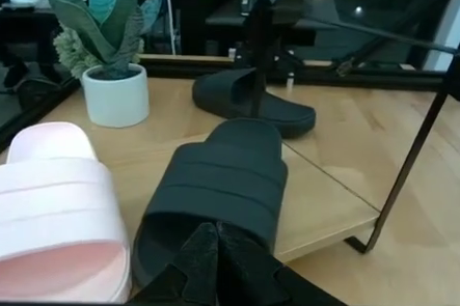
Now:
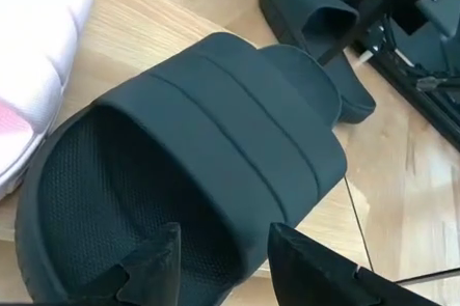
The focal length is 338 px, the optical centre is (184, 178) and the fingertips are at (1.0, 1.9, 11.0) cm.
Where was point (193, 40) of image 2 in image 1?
[171, 157]
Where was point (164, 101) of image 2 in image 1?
[175, 192]
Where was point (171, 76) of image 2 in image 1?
[173, 181]
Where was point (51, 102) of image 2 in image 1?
[123, 230]
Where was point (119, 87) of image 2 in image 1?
[150, 203]
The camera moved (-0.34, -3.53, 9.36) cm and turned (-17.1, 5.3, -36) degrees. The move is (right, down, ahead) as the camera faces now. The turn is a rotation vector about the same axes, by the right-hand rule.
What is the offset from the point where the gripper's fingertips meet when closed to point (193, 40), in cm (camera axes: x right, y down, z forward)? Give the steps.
Match in image 1: (171, 157)
Lens distortion: small
With the camera's turn undone = (171, 157) rotated by (17.1, -5.3, 36) degrees = (188, 43)
Disparity in x = 188 - 193 = -5 px, too small to triangulate
Depth ≈ 23.9 cm
Right of the camera = (x - centre x) * depth / focal length = (193 - 184) * 23.9 / 338 = 0.6 cm
Down from the camera = (y - centre y) * depth / focal length = (40 - 178) * 23.9 / 338 = -9.8 cm
Offset = (right, down, depth) - fingertips = (0.6, -9.8, 23.9) - (1.0, 1.9, 11.0) = (-0.4, -11.7, 12.9) cm
Would the fingertips close on that exact spot? no
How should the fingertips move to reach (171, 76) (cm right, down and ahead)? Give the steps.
Match in image 1: (173, 181)
Lens distortion: small, but the point shifts too little to triangulate reliably
Depth ≈ 12.9 cm
Right of the camera = (x - centre x) * depth / focal length = (171 - 184) * 12.9 / 338 = -0.5 cm
Down from the camera = (y - centre y) * depth / focal length = (76 - 178) * 12.9 / 338 = -3.9 cm
Offset = (right, down, depth) - fingertips = (-0.5, -3.9, 12.9) - (1.0, 1.9, 11.0) = (-1.5, -5.8, 1.9) cm
Would the fingertips close on that exact spot? no
